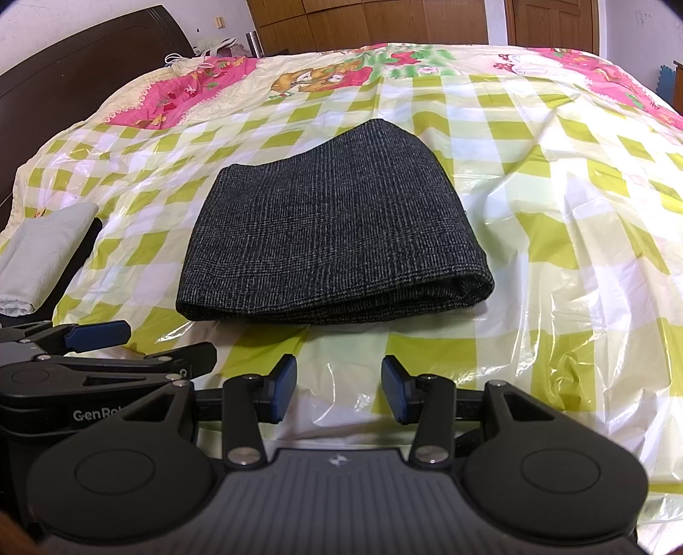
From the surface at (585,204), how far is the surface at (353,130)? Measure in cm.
24.4
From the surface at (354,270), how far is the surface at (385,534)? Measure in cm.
16.4
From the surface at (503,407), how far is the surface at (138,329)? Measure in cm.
28.9
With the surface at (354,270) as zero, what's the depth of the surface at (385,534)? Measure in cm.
-15.7
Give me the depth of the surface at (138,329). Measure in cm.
25.0
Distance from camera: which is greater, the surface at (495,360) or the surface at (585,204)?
surface at (585,204)
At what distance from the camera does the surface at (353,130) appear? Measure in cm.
30.5
